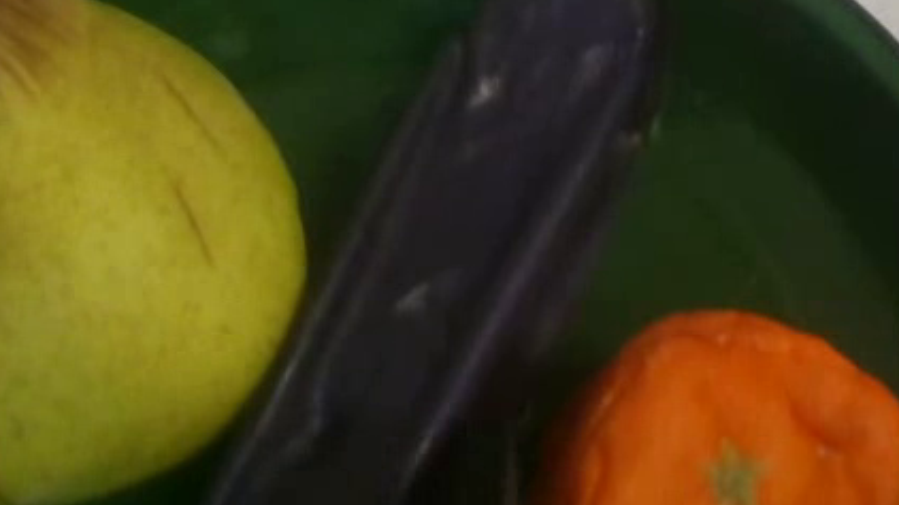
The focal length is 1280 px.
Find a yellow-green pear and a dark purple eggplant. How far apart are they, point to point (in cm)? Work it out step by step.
Yellow-green pear: at (71, 241), depth ≈ 15.6 cm
Dark purple eggplant: at (467, 252), depth ≈ 21.0 cm
Gap across the image ≈ 4.5 cm
Depth gap = 21.0 - 15.6 = 5.4 cm
Straight-line distance = √(gap across the image² + depth gap²) = √(4.5² + 5.4²) = 7.0 cm
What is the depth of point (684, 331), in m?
0.208
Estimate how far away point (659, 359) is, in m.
0.204
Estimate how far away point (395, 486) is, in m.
0.194
